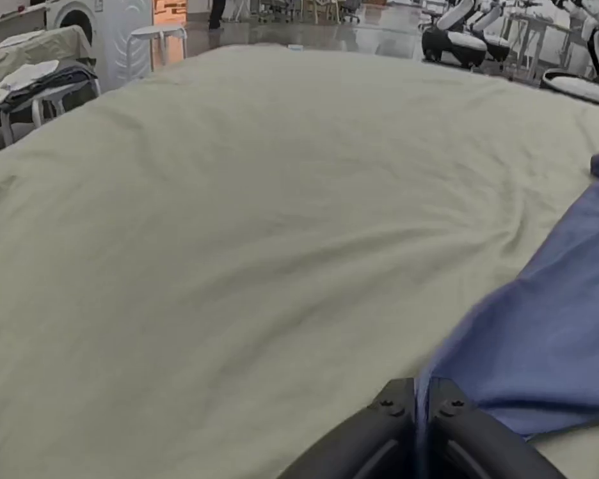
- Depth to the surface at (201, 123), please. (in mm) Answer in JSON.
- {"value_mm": 482}
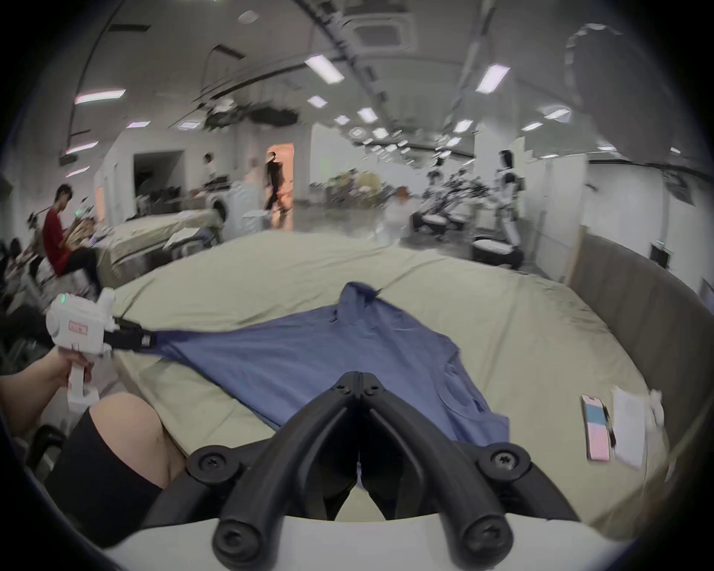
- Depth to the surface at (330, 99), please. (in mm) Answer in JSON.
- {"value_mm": 5736}
